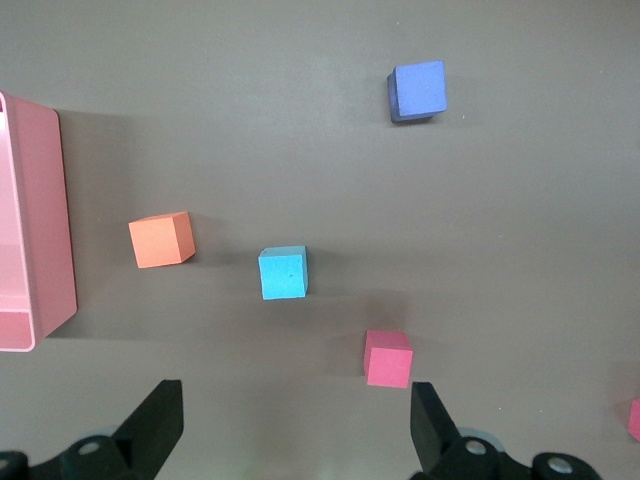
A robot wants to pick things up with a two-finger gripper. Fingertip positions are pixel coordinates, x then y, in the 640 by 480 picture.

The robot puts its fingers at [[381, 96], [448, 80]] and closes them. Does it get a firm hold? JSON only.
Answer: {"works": true}

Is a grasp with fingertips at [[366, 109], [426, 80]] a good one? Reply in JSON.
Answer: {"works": false, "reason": "finger_hits_object"}

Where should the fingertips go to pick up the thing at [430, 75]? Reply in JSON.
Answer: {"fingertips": [[413, 128], [417, 57]]}

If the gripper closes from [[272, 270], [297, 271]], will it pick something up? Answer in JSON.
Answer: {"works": false, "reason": "too_narrow"}

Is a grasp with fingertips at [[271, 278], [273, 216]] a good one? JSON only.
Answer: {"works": false, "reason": "finger_hits_object"}

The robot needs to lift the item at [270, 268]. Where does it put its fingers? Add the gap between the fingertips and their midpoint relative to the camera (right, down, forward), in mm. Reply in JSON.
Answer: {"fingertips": [[257, 272], [312, 270]], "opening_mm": 77, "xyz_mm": [-54, 37, 544]}

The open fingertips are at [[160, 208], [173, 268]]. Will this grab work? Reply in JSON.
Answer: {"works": true}

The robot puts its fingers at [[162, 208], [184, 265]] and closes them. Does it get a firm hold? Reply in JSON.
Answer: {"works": true}

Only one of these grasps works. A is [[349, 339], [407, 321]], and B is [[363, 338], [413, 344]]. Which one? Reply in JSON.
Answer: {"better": "B", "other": "slips"}

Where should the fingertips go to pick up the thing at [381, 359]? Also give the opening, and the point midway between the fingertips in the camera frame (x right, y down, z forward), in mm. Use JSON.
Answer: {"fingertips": [[357, 364], [415, 348]], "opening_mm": 88, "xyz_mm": [93, 165, 571]}

